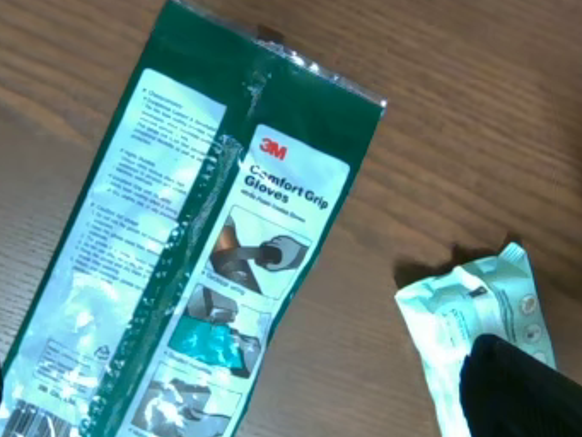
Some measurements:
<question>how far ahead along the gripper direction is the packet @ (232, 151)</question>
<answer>Looks like 209 millimetres.</answer>
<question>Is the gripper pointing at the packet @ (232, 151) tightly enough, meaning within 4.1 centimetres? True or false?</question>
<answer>false</answer>
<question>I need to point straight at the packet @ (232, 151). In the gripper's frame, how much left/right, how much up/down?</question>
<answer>Go 3 millimetres to the right and 53 millimetres down.</answer>
